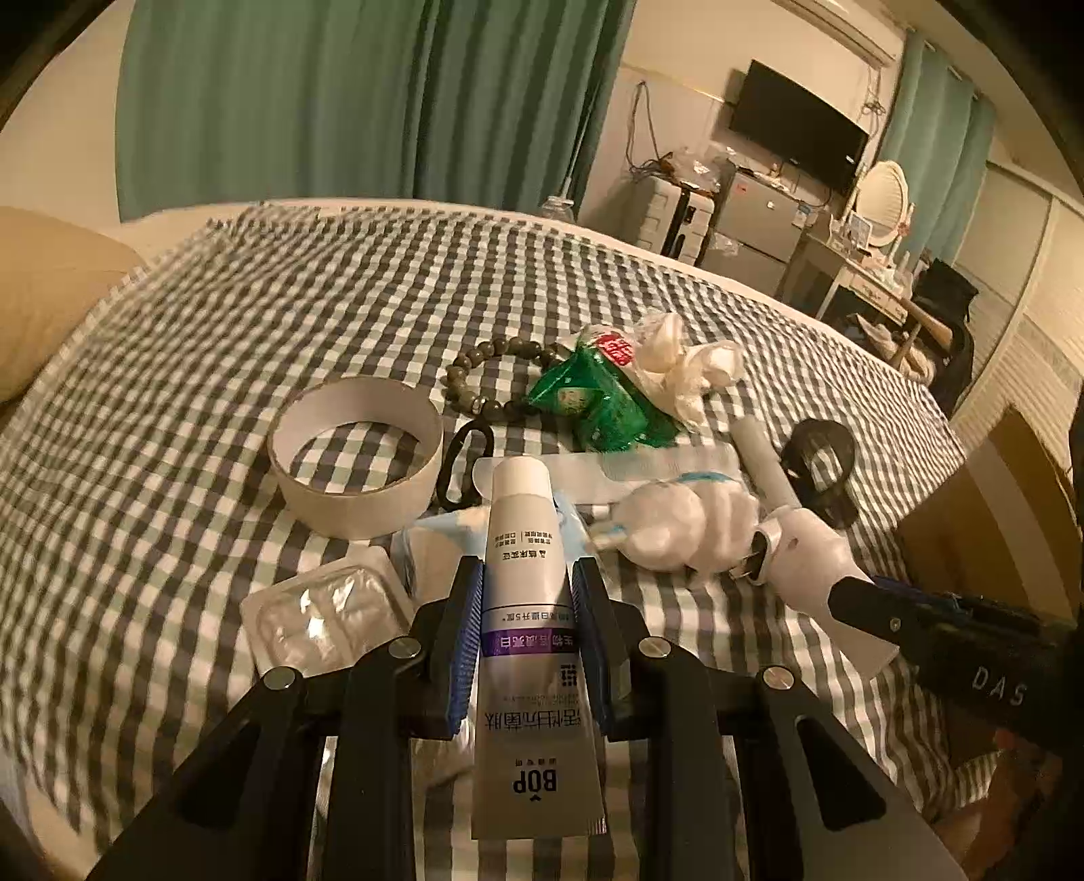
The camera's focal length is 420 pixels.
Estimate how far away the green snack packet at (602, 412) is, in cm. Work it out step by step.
Real size ≈ 6.2 cm
Edge pixels: (556, 365), (633, 445)
Size in pixels = √((633 - 556)² + (445 - 365)²) = 111 px
Depth = focal length · real size / size in pixels = 420 · 6.2 / 111 = 23.5 cm
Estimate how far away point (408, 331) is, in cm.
27.0
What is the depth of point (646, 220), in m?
1.366
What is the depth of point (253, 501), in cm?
16.6
